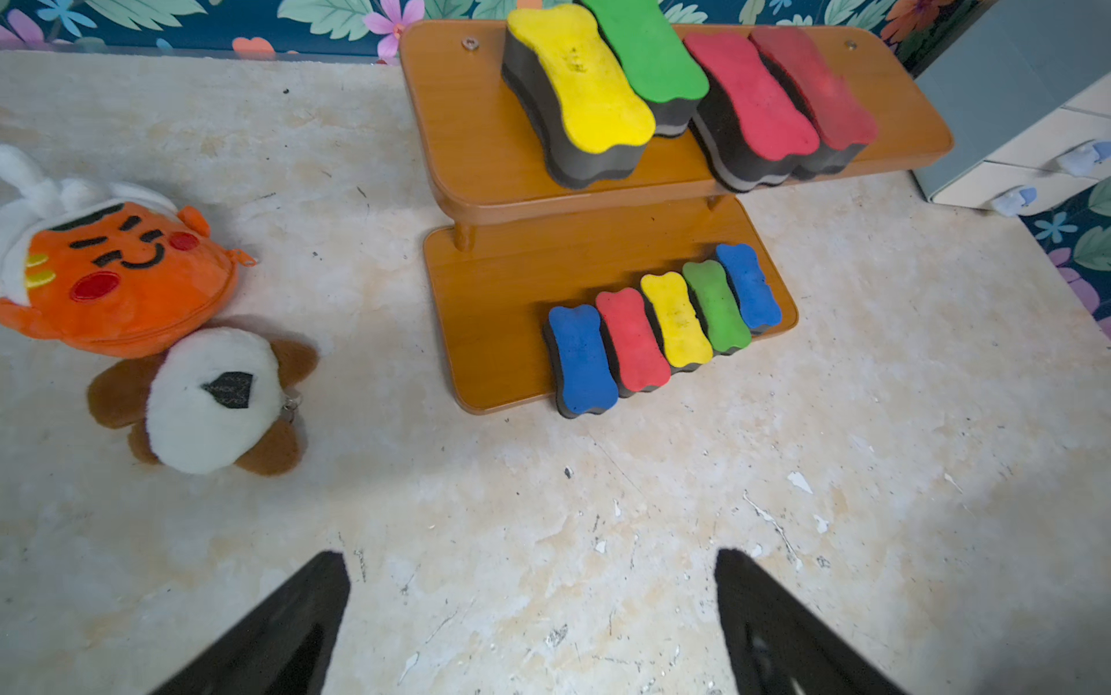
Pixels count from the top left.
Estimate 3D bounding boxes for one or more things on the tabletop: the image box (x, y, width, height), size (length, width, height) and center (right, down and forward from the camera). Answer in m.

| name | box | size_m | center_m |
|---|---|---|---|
| brown white plush toy | [87, 327, 231, 148] | [0.103, 0.071, 0.037] | [-0.196, 0.028, 0.205] |

